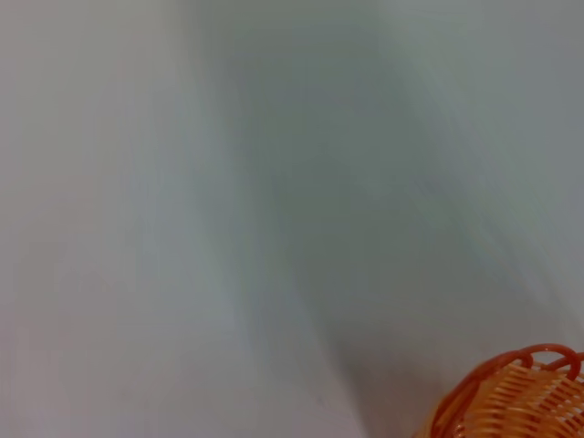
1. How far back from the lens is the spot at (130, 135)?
~0.253 metres.
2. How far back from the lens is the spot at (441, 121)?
~0.313 metres.
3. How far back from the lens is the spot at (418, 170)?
~0.300 metres.
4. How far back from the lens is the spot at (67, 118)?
~0.246 metres.
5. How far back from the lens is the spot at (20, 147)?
~0.236 metres.
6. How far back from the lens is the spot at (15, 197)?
~0.230 metres.
